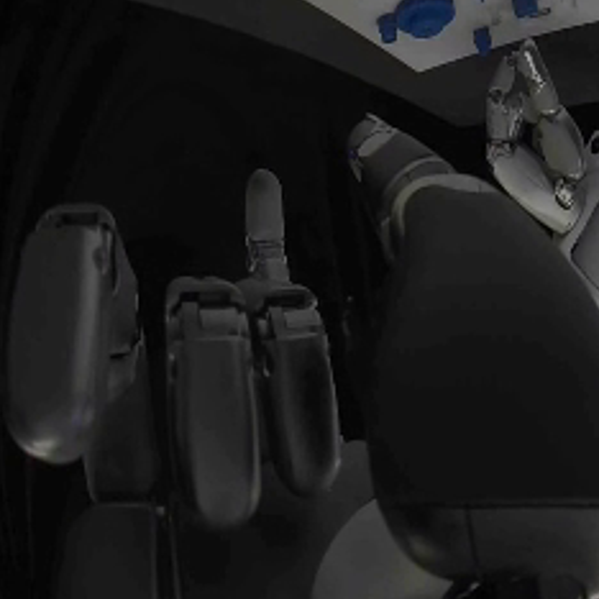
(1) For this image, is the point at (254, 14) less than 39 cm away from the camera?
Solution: Yes.
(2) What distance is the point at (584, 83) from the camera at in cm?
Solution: About 43.6 cm.
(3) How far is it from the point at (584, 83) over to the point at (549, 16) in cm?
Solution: About 31.8 cm.
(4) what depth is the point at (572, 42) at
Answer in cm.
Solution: About 31.0 cm.
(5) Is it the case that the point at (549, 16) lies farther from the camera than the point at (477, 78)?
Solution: No.
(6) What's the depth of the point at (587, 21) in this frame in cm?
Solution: About 25.2 cm.
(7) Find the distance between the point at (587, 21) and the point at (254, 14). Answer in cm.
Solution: About 38.9 cm.
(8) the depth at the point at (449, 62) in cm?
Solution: About 40.9 cm.
